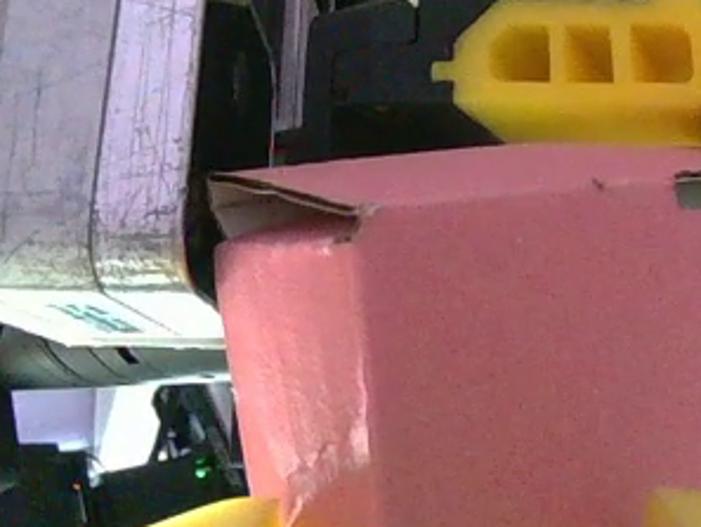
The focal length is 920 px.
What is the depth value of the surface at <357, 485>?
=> 8.0 cm
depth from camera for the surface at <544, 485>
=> 8.5 cm
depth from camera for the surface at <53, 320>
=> 12.5 cm
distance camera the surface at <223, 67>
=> 11.8 cm
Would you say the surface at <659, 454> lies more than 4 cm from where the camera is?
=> yes
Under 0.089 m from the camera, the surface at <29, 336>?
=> no
